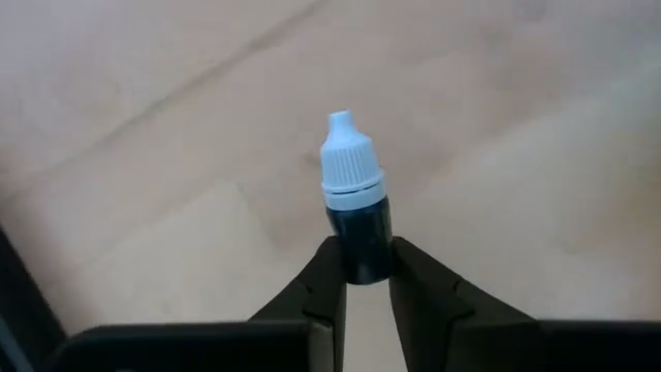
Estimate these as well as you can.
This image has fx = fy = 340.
<question>Find the true width of the small dark dropper bottle near <352, 172>. Measure in metres. Reply in plain English.</question>
<answer>Just about 0.018 m.</answer>
<question>How long is the small dark dropper bottle near <352, 172> in actual size? Measure in metres. Reply in plain English.</question>
<answer>Around 0.053 m long.</answer>
<question>I want to know how far the small dark dropper bottle near <352, 172> is from the camera. Measure in metres. Reply in plain English.</question>
<answer>Around 0.097 m.</answer>
